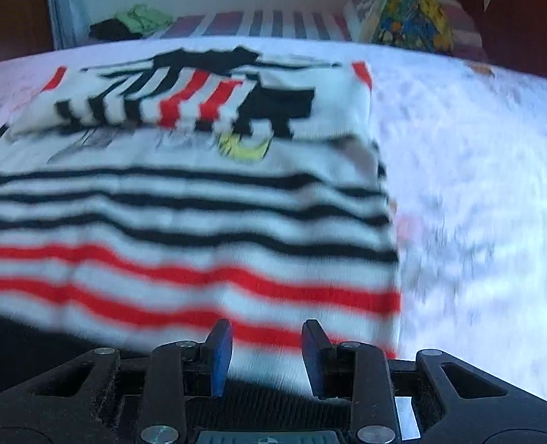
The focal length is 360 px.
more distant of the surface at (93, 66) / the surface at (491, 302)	The surface at (93, 66).
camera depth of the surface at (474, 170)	0.347 m.
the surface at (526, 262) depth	0.258 m.
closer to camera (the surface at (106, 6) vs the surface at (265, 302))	The surface at (265, 302).
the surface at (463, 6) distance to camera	1.551 m.
